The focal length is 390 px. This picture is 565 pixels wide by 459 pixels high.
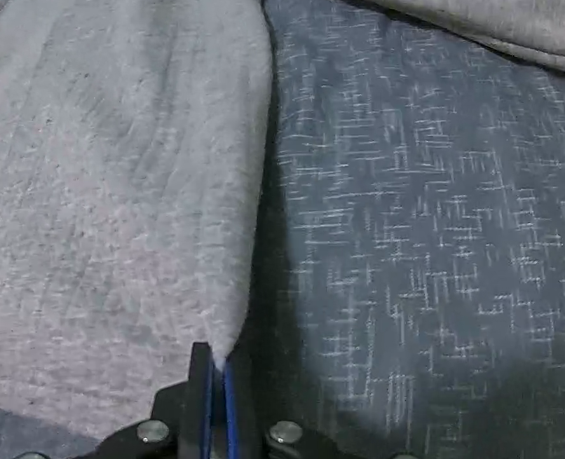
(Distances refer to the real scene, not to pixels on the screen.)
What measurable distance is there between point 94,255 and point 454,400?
17.9cm

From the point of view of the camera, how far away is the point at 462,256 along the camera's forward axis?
6.51 inches

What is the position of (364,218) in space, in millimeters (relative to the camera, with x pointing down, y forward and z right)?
(-6, 184, 39)

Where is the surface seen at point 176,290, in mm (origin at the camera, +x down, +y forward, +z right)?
(26, 158, -44)

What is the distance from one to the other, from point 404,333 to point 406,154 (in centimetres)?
9.3

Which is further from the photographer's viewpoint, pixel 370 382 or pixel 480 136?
pixel 480 136

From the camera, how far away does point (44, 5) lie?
0.353 m

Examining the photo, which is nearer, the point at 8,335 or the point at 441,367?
the point at 441,367

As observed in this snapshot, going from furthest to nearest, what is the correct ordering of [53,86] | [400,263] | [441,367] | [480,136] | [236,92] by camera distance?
1. [53,86]
2. [236,92]
3. [480,136]
4. [400,263]
5. [441,367]

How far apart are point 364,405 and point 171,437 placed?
0.091 metres

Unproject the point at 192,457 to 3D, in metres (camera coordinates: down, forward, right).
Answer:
(0.049, 0.073, -0.018)

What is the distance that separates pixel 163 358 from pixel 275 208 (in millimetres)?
91

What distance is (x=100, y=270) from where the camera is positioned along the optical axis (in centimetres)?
17.5

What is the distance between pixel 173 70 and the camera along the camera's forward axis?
0.793 ft

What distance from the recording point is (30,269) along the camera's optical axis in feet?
0.604

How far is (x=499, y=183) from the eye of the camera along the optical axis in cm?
17.8

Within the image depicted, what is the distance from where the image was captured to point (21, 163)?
8.81 inches

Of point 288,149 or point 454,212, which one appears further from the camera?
point 288,149

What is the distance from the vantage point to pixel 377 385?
146 millimetres

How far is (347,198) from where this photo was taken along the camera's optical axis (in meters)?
0.191

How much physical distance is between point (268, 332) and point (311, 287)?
2.7 cm

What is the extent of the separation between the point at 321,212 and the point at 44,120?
0.208m

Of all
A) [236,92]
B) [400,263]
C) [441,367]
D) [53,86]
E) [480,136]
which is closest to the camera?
[441,367]
